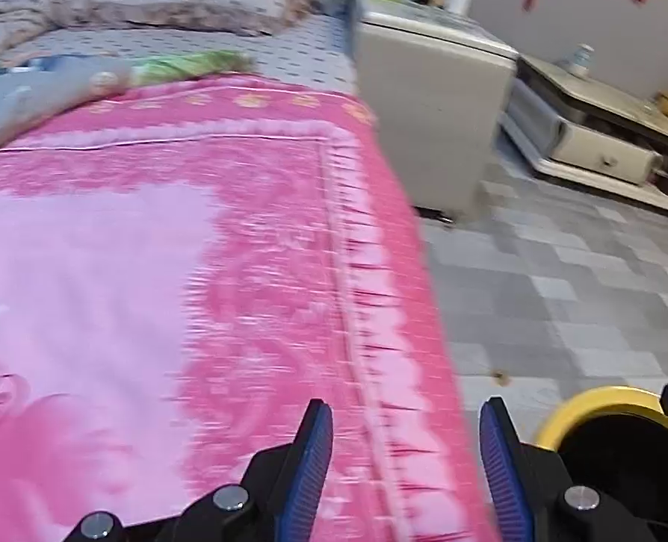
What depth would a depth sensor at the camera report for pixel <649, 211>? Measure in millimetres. 1991 millimetres
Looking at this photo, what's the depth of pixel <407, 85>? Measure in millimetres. 1172 millimetres
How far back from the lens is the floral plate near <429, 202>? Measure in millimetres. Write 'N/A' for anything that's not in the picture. N/A
